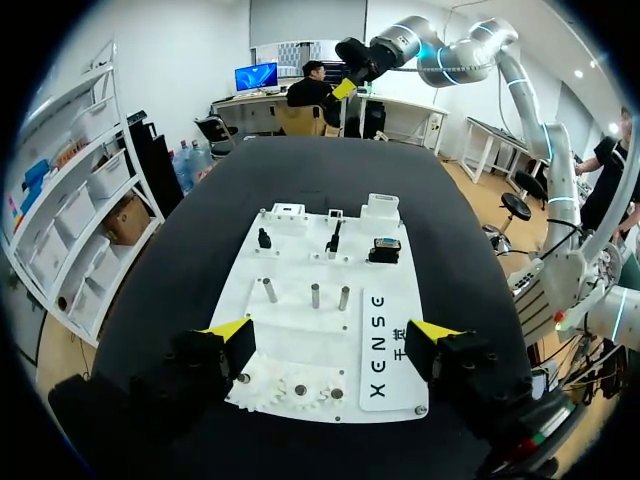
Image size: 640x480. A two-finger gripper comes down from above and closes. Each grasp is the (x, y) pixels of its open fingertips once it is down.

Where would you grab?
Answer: [[364, 258], [402, 257]]

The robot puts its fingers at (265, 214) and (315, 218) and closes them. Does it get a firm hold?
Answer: Yes

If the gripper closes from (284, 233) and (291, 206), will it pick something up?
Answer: Yes

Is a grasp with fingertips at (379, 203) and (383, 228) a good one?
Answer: Yes

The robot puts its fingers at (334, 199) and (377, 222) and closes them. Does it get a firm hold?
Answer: No

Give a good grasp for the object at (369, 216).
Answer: [[360, 201], [403, 225]]

